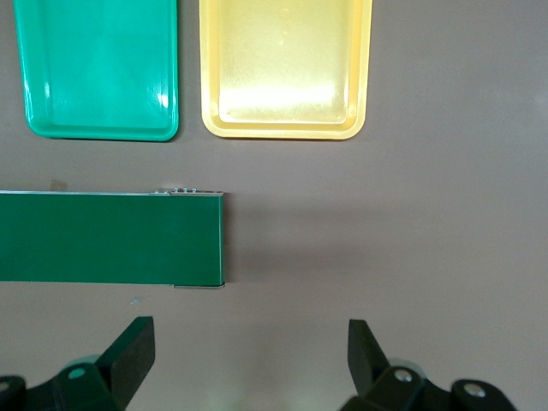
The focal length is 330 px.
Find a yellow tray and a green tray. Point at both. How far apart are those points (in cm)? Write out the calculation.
Yellow tray: pixel (284, 62), depth: about 54.5 cm
Green tray: pixel (98, 59), depth: about 54.6 cm
Difference in the image plane: about 31.1 cm
Depth difference = 54.6 - 54.5 = 0.1 cm
Straight-line distance = sqrt(difference in the image plane^2 + depth difference^2) = sqrt(31.1^2 + 0.1^2) = 31.1 cm
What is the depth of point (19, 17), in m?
0.518
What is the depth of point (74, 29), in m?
0.538
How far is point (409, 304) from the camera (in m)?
0.620
